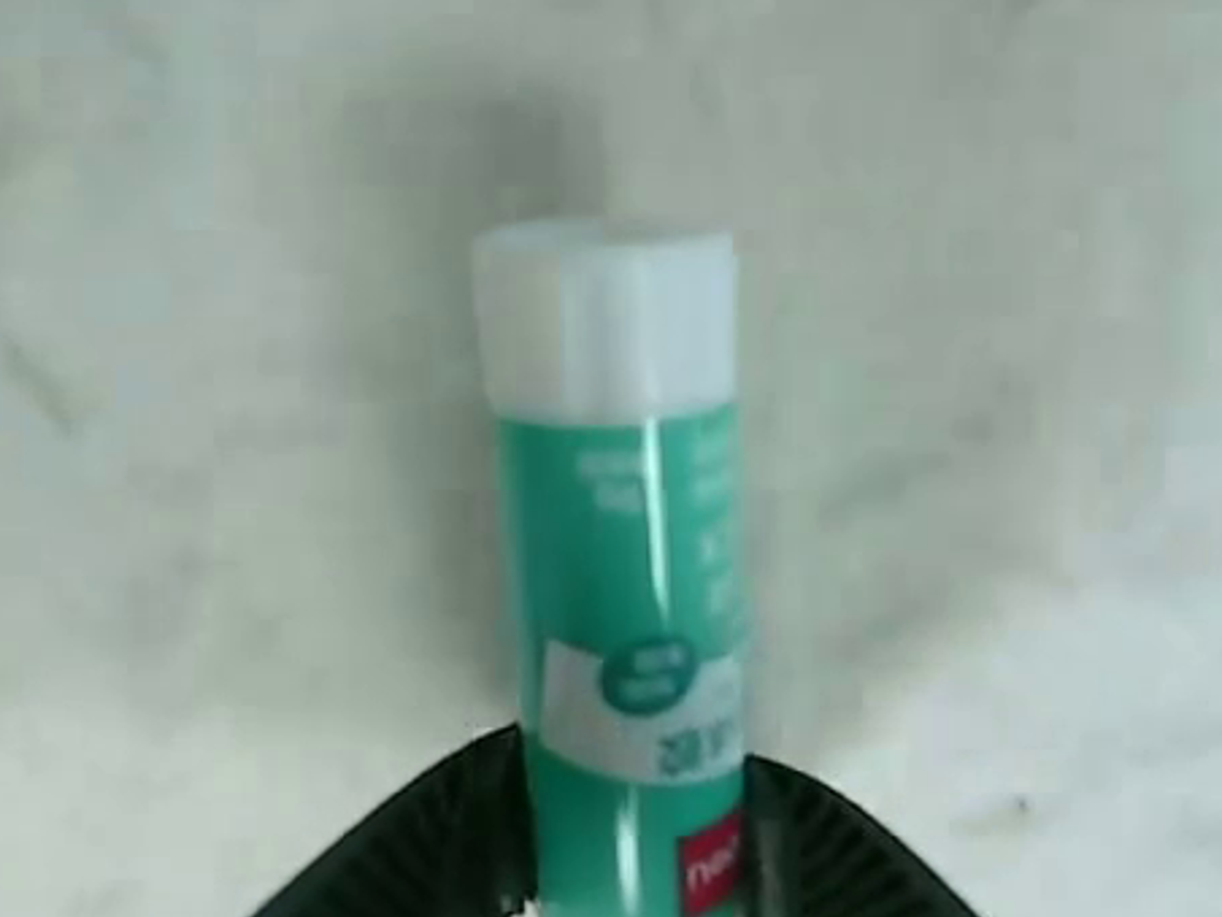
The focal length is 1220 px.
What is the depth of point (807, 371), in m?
0.116
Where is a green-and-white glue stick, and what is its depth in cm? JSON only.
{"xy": [606, 320], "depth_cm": 9.9}
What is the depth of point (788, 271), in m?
0.112
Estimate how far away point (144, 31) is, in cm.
10.0
